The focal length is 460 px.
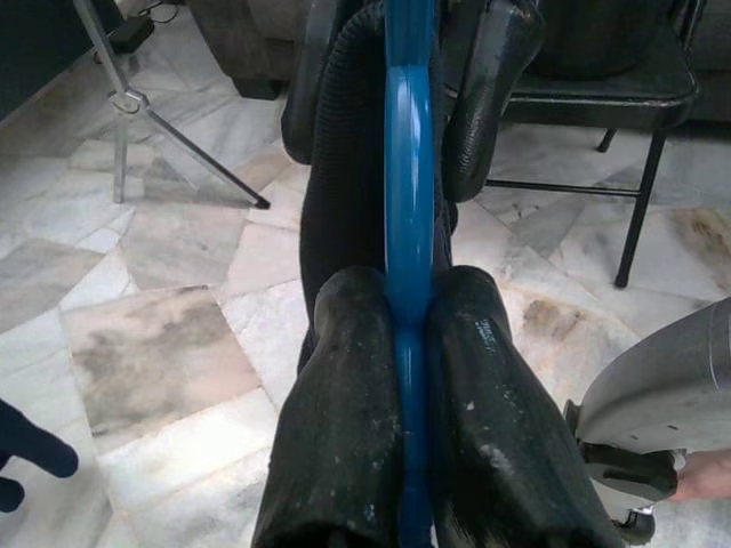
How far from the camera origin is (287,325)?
0.909 meters

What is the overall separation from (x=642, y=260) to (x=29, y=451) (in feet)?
3.647

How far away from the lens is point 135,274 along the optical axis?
1.022m

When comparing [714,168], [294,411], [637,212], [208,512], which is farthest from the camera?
[714,168]

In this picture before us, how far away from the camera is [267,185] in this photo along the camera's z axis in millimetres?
1159

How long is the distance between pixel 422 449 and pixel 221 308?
92.8 centimetres

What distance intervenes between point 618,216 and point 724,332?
0.828 m

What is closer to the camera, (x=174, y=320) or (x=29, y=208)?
(x=174, y=320)

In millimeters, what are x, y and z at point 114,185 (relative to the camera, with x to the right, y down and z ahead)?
(-636, -232, 1140)

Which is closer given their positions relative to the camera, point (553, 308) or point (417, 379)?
point (417, 379)

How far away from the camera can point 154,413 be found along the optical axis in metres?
0.821

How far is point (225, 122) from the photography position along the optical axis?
1341 mm

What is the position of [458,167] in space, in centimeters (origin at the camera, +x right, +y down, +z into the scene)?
(2.2, -2.6, 10.9)

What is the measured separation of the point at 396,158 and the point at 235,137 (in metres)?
1.326

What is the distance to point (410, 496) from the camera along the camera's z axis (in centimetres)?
7.0

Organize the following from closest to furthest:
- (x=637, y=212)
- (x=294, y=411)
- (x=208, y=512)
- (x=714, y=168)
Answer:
1. (x=294, y=411)
2. (x=208, y=512)
3. (x=637, y=212)
4. (x=714, y=168)

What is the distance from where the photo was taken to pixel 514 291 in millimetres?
905

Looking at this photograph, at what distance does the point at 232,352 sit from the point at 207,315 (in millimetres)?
110

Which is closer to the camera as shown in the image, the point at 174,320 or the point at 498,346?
the point at 498,346

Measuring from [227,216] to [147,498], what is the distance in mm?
630

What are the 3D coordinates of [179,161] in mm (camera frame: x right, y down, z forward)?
(-516, -320, 1251)

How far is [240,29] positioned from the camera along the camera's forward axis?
119.7 centimetres

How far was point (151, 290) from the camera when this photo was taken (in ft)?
3.250
